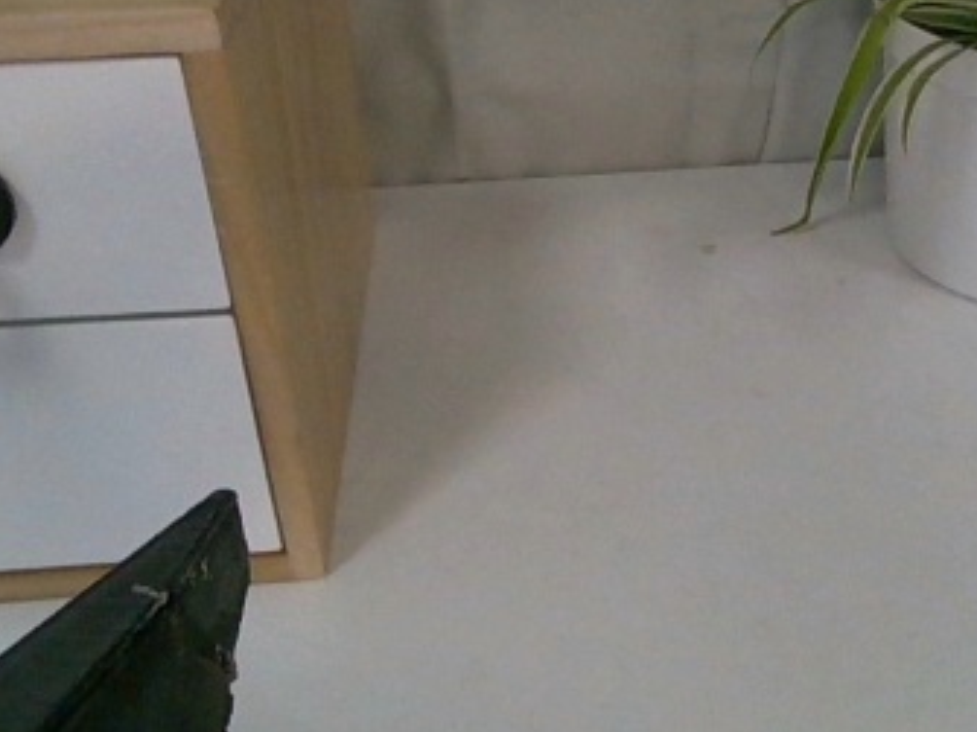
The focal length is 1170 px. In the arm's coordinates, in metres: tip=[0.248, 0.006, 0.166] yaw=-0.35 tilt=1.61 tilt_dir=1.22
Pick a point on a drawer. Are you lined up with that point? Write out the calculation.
Drawer: pixel (109, 176)
Spot straight below the gripper: below the picture
Offset right in the picture ≈ -0.146 m
Offset up in the picture ≈ 0.214 m
Picture right, in the arm's axes = (cos(yaw), sin(yaw)) = (cos(-0.35), sin(-0.35)) = (0.939, -0.343)
Picture up, in the arm's axes = (-sin(yaw), cos(yaw)) = (0.343, 0.939)
Move = offset right · picture right + offset up · picture up = -0.146 · (0.939, -0.343) + 0.214 · (0.343, 0.939) = (-0.064, 0.251) m
Goal = tip + move = (0.248, 0.006) + (-0.064, 0.251) = (0.184, 0.257) m
Distance to move = √((-0.064)² + 0.251²) = 0.259 m
Lined up (within 0.02 m)? 0.259 ≥ 0.02, so no
